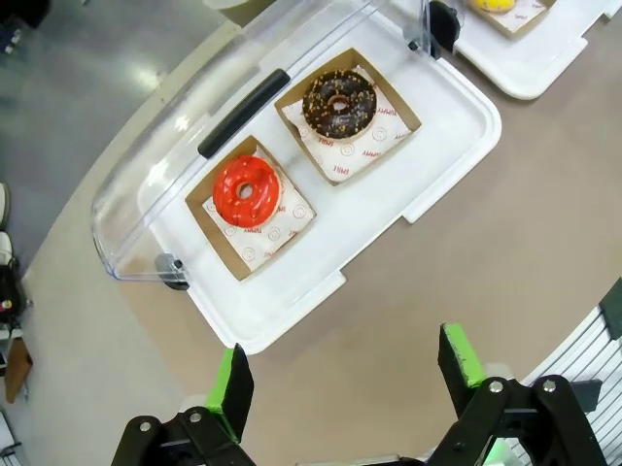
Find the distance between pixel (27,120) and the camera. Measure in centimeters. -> The camera is 201.0 cm from pixel (27,120).
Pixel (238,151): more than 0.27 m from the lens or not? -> yep
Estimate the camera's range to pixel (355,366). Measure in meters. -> It's about 0.422 m away.
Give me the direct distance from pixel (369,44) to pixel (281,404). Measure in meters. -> Looks like 0.502 m.
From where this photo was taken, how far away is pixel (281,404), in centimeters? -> 44.4 cm, roughly.
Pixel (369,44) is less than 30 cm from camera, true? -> nope
